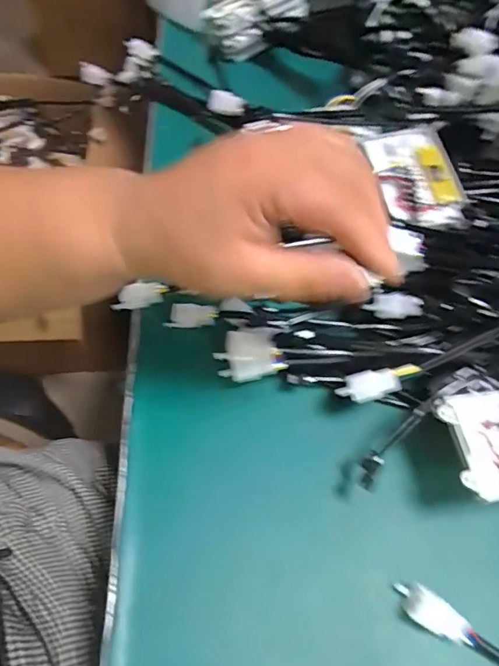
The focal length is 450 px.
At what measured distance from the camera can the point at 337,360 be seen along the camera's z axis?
1.055 feet

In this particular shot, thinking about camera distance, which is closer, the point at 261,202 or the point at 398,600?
the point at 261,202

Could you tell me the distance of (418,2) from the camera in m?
0.514

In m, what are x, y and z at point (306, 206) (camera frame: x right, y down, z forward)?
(0.024, -0.052, 0.188)

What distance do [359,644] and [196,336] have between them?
0.739ft

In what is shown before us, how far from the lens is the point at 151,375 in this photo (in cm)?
35.0

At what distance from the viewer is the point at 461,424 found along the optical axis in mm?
273

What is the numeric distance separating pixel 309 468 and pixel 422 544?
83mm

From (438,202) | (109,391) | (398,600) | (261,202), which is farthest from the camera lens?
(109,391)

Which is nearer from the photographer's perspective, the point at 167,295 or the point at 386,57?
the point at 167,295

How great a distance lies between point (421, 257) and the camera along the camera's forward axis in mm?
322

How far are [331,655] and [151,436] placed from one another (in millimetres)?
174

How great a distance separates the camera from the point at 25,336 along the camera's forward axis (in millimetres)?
829

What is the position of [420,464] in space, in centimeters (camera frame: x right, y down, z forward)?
(11.7, 9.0, 31.0)

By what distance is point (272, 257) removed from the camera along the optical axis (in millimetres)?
198

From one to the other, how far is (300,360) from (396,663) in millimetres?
184

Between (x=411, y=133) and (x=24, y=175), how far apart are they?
0.315 metres

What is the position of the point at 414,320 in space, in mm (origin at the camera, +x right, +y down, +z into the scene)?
(119, -9, 329)

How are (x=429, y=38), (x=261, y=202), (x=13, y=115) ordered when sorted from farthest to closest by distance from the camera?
(x=13, y=115)
(x=429, y=38)
(x=261, y=202)

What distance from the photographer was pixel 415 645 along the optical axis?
0.257 meters

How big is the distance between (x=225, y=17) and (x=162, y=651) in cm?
64.4

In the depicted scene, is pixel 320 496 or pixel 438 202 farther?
pixel 438 202

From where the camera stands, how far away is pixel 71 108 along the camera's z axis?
0.993 metres
